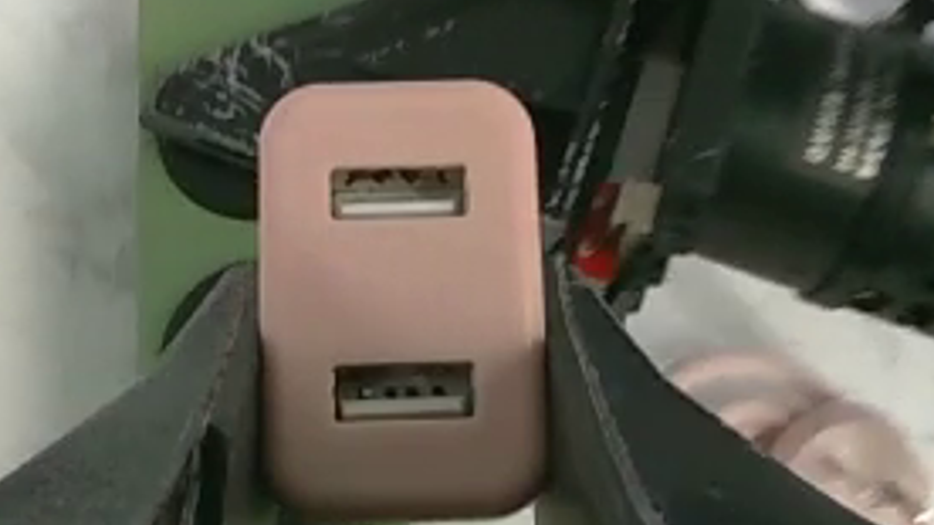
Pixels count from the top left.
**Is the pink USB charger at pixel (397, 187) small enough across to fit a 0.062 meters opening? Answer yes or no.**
Yes.

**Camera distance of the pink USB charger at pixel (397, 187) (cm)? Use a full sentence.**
The pink USB charger at pixel (397, 187) sits 13 centimeters from the camera.

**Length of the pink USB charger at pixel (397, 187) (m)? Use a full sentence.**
Measured end to end, the pink USB charger at pixel (397, 187) is approximately 0.04 meters.

